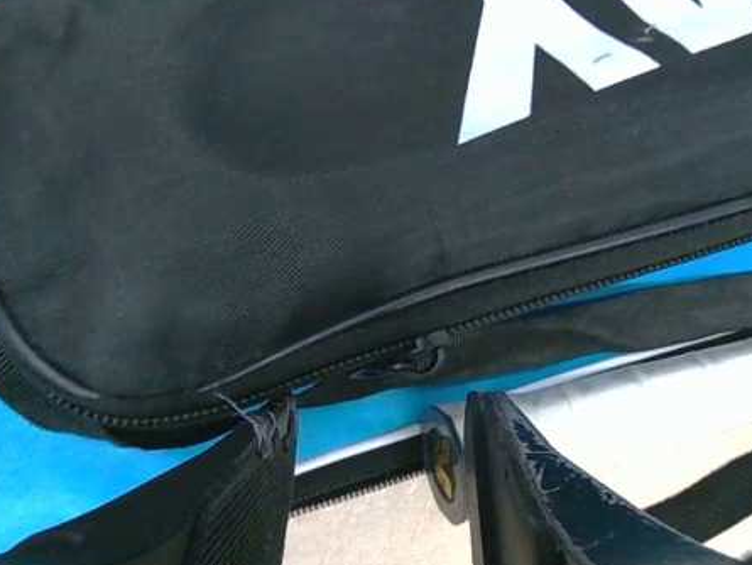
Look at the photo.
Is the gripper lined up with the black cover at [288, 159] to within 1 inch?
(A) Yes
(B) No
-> (B) No
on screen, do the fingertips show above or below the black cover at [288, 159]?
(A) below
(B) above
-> (A) below
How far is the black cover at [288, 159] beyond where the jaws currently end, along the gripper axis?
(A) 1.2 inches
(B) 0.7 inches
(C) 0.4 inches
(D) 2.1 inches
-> (A) 1.2 inches
